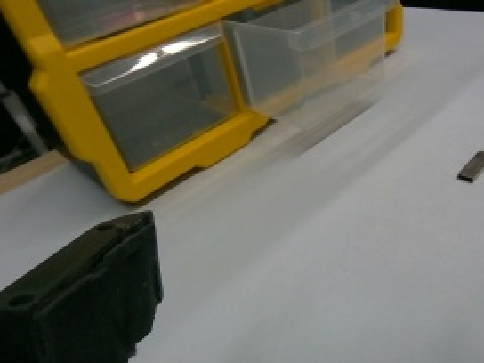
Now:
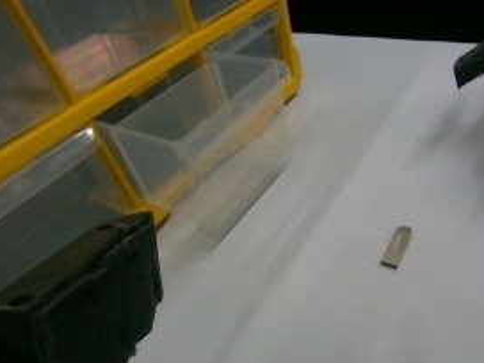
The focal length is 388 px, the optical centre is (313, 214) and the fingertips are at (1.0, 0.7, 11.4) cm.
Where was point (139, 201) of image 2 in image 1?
[244, 107]
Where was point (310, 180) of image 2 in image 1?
[398, 113]
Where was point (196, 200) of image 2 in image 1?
[299, 114]
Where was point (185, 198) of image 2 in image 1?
[289, 111]
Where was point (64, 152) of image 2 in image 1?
[188, 41]
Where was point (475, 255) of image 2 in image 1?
out of view
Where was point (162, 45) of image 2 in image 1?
out of view
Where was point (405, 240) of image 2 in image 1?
out of view
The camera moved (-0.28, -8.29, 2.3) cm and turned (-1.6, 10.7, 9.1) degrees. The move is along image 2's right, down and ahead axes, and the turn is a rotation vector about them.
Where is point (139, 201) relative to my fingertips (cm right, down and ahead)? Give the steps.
Match in image 1: (244, 107)
Lens distortion: small
With the camera's turn undone = (244, 107) rotated by (1.6, -10.7, -9.1) degrees = (147, 108)
Shift in y = 108 - 201 = -93 px
Pixels from centre = 108 - 214 = -106 px
Depth = (focal length * move down - pixels from centre * move ahead) / shift = (388 * (-8.29) - (-106) * 2.3) / (-93) = (-3216.52 - (-243.8)) / (-93) = -2972.72 / (-93) = 32.0 cm
Right of the camera = (x - centre x) * depth / focal length = (139 - 313) * 32.0 / 388 = -14.4 cm
Down from the camera = (y - centre y) * depth / focal length = (201 - 214) * 32.0 / 388 = -1.1 cm
Offset = (right, down, depth) - fingertips = (-14.4, -1.1, 32.0) - (1.0, 0.7, 11.4) = (-15.4, -1.8, 20.6) cm
Between the fingers? no
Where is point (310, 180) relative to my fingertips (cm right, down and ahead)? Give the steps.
Match in image 1: (398, 113)
Lens distortion: small
With the camera's turn undone = (398, 113) rotated by (1.6, -10.7, -9.1) degrees = (307, 97)
Shift in y = 97 - 180 = -83 px
Pixels from centre = 97 - 214 = -117 px
Depth = (focal length * move down - pixels from centre * move ahead) / shift = (388 * (-8.29) - (-117) * 2.3) / (-83) = (-3216.52 - (-269.1)) / (-83) = -2947.42 / (-83) = 35.5 cm
Right of the camera = (x - centre x) * depth / focal length = (310 - 313) * 35.5 / 388 = -0.3 cm
Down from the camera = (y - centre y) * depth / focal length = (180 - 214) * 35.5 / 388 = -3.1 cm
Offset = (right, down, depth) - fingertips = (-0.3, -3.1, 35.5) - (1.0, 0.7, 11.4) = (-1.3, -3.8, 24.1) cm
Between the fingers? no
